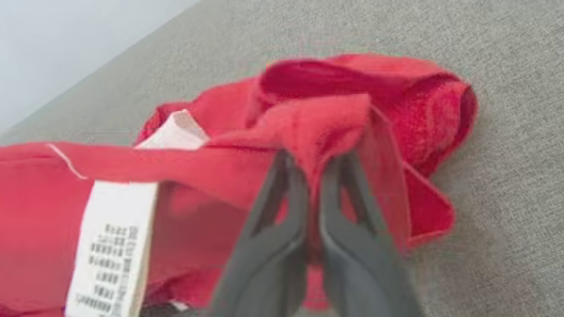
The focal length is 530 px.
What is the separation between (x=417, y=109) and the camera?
0.171m

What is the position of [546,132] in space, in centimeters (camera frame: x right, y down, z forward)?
(10.0, -1.0, 18.8)

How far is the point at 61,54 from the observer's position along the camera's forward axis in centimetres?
70.3

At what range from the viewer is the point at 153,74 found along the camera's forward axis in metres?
0.404

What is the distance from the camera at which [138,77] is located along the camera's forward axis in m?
0.417

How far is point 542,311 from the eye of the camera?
0.532 feet

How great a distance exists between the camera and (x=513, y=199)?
7.22 inches

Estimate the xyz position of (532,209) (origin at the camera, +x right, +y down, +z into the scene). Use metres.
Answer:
(0.089, 0.018, 0.177)

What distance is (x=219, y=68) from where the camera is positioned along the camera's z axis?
0.345 meters

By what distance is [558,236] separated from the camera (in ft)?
0.554

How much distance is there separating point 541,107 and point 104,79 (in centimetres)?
36.9

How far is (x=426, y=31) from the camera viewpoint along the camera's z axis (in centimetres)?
25.0

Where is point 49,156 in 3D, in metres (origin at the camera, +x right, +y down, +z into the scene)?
(-0.064, -0.001, 0.152)
